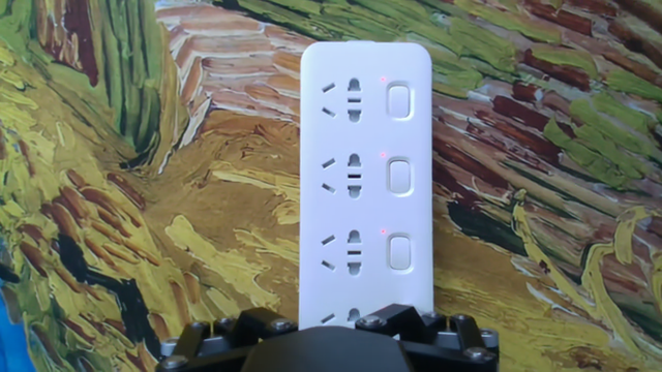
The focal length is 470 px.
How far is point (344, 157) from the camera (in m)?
0.256
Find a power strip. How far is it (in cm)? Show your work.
Pixel: (366, 78)
Endpoints: (301, 184), (431, 184)
Size in the image = 431 - 301 = 130 px
Real size ≈ 7.2 cm
Depth = focal length * real size / size in the image = 470 * 7.2 / 130 = 26.0 cm
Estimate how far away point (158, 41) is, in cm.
28.3
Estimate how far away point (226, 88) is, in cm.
28.3
